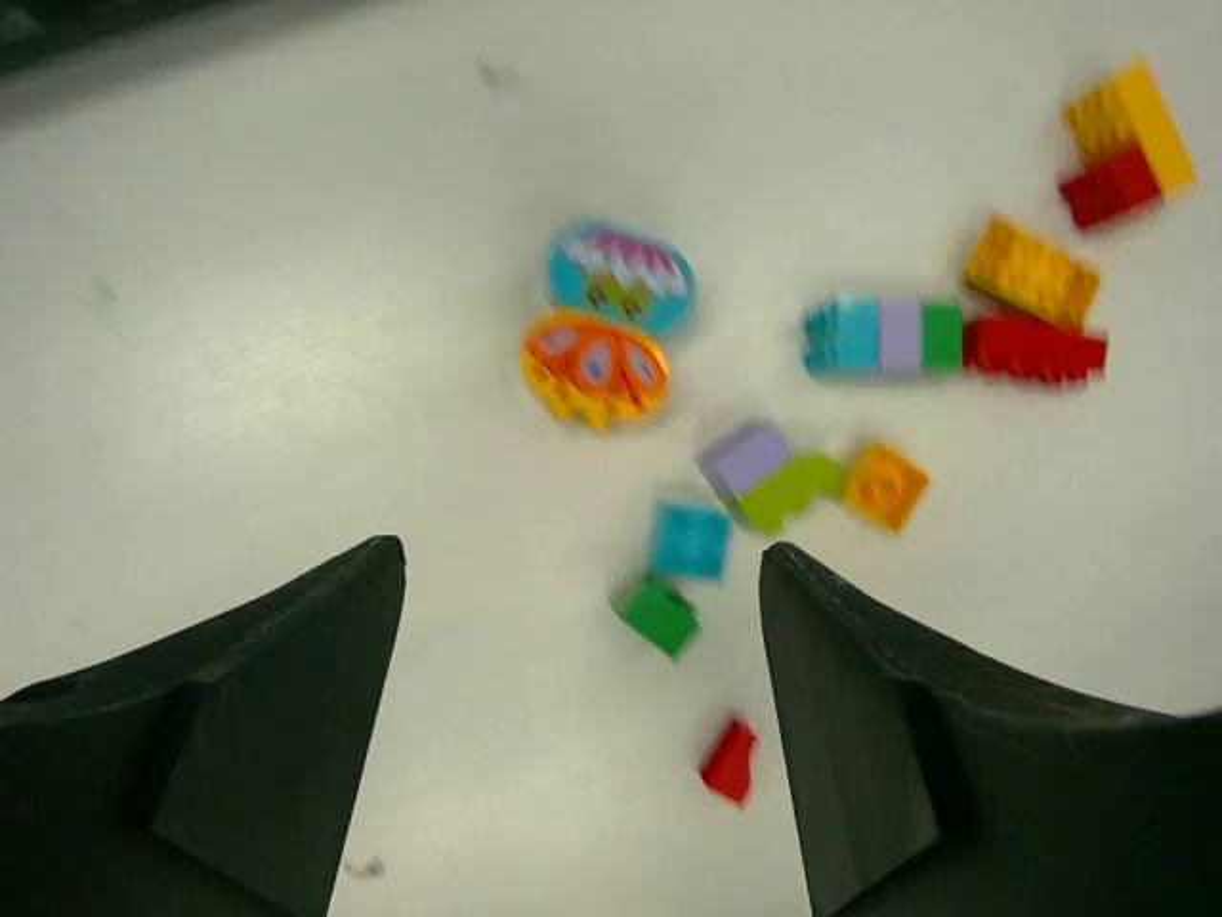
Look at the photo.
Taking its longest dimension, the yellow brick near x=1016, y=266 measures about 6 centimetres.
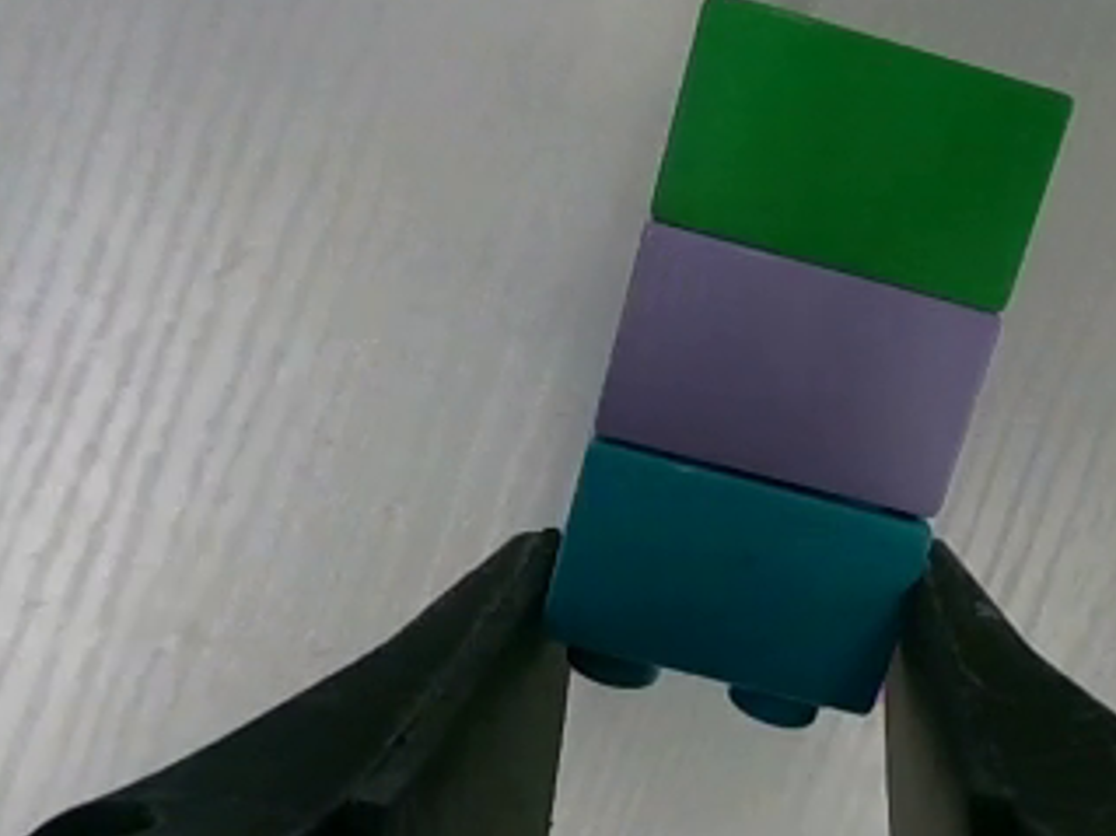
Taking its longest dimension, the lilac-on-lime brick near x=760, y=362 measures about 3 centimetres.
